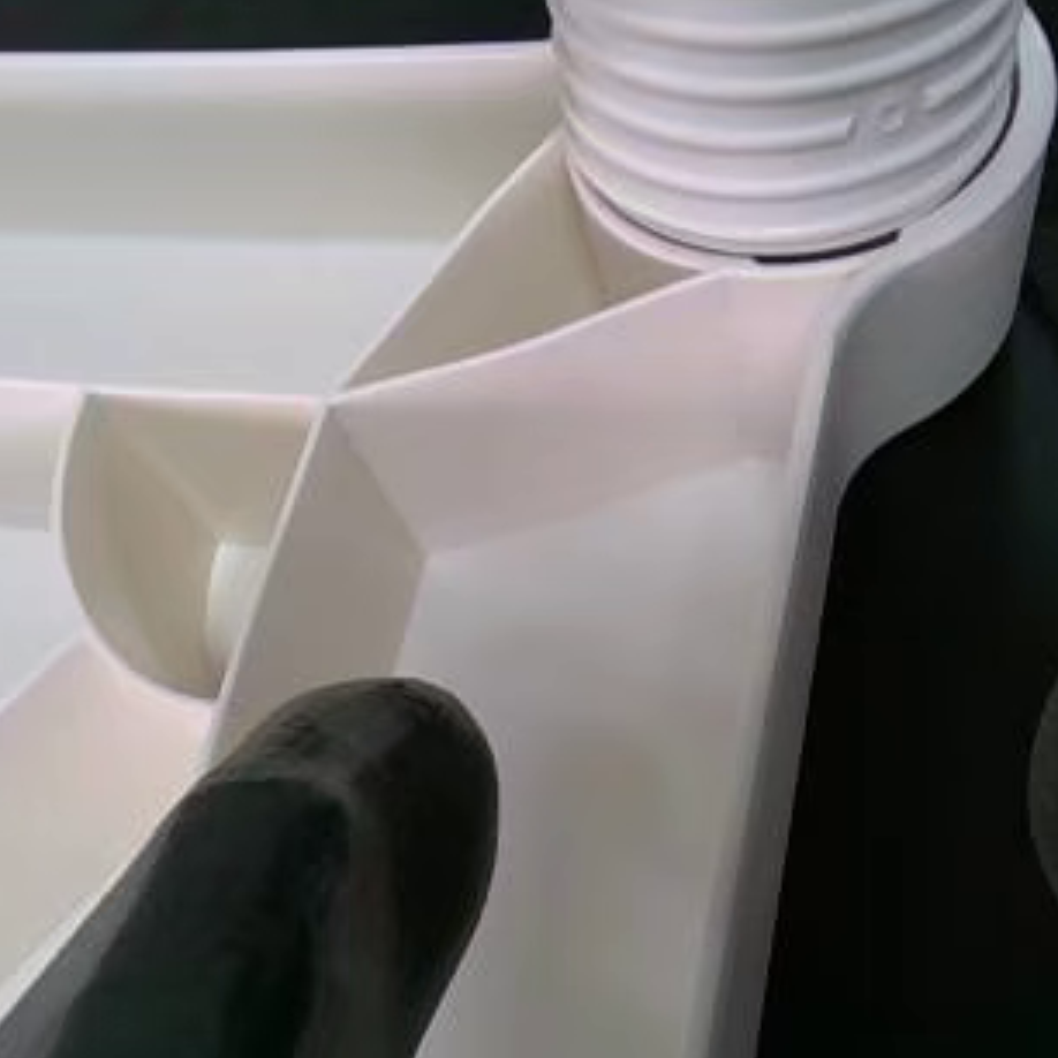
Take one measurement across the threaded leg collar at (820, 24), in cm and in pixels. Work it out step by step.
Actual size ≈ 5.0 cm
Edges: (554, 24), (1021, 24)
Size in pixels = 1021 − 554 = 467 px
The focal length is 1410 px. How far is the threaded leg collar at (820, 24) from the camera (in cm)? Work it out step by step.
Depth = focal length × actual size / size in pixels = 1410 × 5.0 / 467 = 15.1 cm
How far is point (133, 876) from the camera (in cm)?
7.1
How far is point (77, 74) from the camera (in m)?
0.191
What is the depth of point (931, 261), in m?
0.157
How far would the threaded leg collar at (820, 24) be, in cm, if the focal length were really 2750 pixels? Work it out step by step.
Depth = focal length × actual size / size in pixels = 2750 × 5.0 / 467 = 29.4 cm
